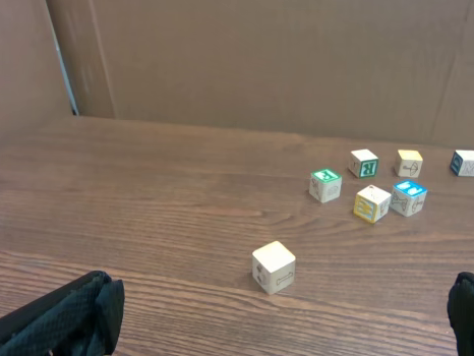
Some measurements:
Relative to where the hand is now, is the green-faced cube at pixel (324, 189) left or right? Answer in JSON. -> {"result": "right"}
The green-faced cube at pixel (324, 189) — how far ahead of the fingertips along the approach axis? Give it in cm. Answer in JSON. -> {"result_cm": 29.6}
